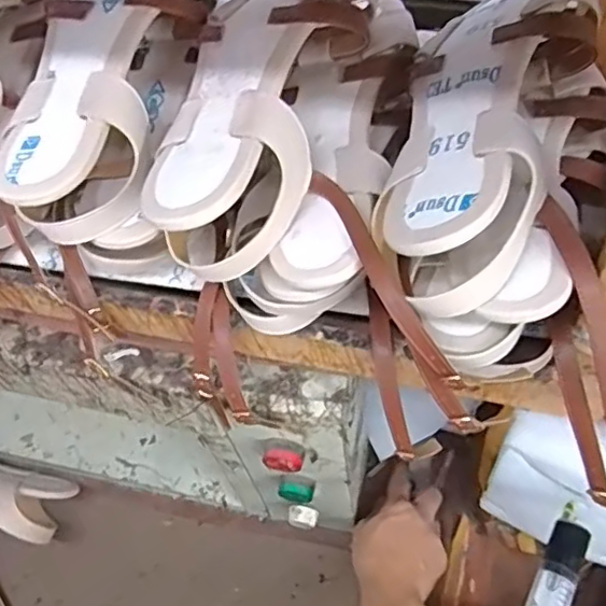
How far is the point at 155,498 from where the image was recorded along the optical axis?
66.4 centimetres

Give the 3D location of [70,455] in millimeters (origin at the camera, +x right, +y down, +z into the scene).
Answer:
(-244, 160, 696)

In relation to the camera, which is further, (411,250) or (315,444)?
(315,444)

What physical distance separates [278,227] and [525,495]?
23.5cm

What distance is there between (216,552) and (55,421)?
0.230m

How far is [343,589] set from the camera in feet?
1.991

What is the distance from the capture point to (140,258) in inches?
15.00

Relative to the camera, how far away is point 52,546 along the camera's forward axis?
0.645m

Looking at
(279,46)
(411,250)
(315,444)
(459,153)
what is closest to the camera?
(411,250)

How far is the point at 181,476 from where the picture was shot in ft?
2.203

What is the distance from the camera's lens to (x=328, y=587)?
2.003 ft

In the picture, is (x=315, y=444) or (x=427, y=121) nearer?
(x=427, y=121)

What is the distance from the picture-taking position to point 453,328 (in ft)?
1.043

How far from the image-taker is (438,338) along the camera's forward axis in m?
0.316

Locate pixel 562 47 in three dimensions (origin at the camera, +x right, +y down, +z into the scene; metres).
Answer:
(0.139, -0.137, 0.344)

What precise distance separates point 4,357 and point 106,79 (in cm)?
21.5

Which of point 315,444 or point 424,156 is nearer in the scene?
point 424,156

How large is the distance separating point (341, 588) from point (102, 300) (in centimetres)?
37.3

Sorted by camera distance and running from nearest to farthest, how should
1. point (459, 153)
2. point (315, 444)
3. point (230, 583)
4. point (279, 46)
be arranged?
point (459, 153)
point (279, 46)
point (315, 444)
point (230, 583)

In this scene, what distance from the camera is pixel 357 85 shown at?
36.1 cm

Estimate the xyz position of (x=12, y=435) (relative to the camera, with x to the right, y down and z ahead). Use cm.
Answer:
(-31.0, 14.1, 70.8)

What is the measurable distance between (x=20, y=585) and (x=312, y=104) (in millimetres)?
534

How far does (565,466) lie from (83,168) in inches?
11.86
